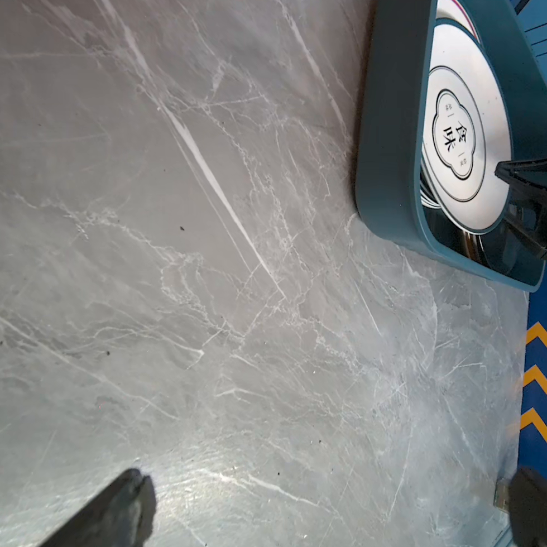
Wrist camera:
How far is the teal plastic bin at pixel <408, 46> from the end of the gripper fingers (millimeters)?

278

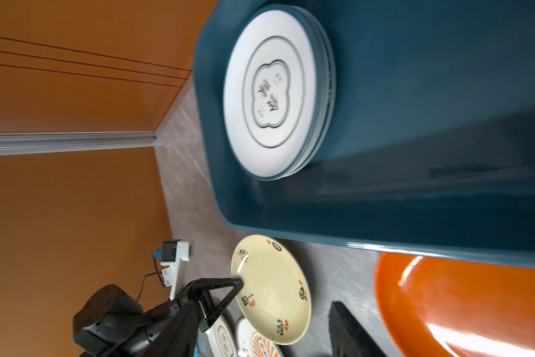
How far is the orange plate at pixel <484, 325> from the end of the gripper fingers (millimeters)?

193

